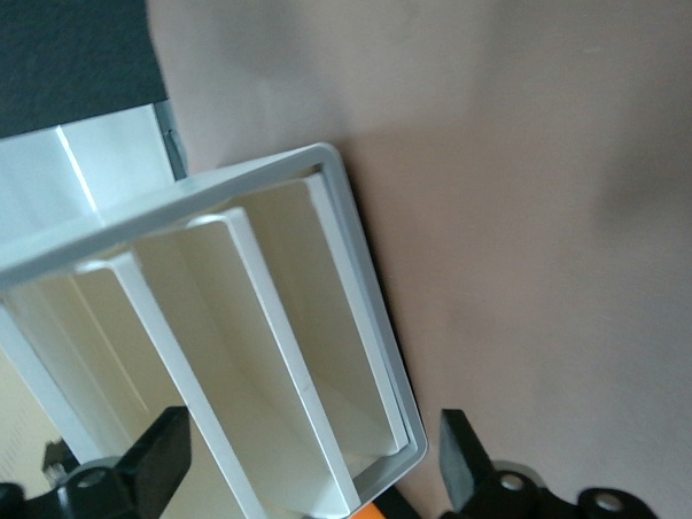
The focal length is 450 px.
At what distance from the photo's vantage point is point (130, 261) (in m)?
0.248

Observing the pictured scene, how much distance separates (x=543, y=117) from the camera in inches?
7.12

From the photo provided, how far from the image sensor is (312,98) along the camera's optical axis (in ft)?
1.062

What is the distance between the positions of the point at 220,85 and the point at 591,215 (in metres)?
0.400

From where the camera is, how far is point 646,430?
197mm

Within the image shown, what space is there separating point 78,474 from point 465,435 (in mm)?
103

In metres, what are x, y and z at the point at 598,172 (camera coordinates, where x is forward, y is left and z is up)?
(0.171, -0.097, 0.033)

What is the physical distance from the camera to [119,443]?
29.5 cm

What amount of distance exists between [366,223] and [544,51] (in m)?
0.180

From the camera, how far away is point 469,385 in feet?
0.986

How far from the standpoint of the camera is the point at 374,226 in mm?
323

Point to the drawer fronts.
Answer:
(258,331)

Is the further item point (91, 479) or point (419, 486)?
point (419, 486)

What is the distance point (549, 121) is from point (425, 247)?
117 millimetres

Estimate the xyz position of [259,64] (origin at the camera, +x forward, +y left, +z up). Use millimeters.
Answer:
(370, 72, 161)

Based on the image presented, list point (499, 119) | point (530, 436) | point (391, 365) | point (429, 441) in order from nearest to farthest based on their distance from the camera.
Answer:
point (499, 119) < point (530, 436) < point (391, 365) < point (429, 441)

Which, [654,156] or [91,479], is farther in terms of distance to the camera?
[654,156]

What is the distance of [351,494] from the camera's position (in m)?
0.343
